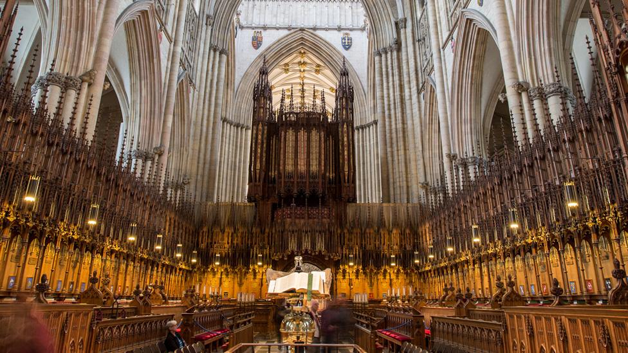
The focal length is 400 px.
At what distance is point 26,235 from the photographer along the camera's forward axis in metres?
8.07

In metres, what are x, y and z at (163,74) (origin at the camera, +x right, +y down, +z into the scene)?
(-6.80, -4.63, 17.92)

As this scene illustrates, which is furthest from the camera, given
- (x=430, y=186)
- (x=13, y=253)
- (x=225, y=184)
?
(x=225, y=184)

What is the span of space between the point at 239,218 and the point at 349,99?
9.40 m

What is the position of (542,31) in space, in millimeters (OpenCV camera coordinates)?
(6896, -4365, 11945)

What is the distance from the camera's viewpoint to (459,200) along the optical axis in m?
14.6

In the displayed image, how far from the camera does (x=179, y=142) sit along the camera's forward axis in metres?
21.9

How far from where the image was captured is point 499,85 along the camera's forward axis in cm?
1919

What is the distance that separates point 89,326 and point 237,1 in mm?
24851

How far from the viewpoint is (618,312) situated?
3.52 metres

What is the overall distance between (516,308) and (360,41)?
32.8 metres

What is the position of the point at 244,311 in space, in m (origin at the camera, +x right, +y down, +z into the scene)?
(-2.50, 4.84, 14.19)

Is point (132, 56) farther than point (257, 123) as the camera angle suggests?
No

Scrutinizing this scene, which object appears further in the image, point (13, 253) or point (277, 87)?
point (277, 87)

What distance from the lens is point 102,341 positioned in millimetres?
5668

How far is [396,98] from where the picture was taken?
80.2 ft

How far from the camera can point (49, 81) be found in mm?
10625

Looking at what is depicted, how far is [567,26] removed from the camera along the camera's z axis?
552 inches

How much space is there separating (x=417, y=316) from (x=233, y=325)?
15.8ft

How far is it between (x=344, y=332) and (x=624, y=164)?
210 inches

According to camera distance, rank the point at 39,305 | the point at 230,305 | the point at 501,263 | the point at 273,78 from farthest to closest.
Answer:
the point at 273,78 → the point at 230,305 → the point at 501,263 → the point at 39,305

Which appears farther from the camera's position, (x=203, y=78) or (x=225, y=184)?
(x=225, y=184)

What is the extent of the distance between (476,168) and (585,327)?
42.1 feet
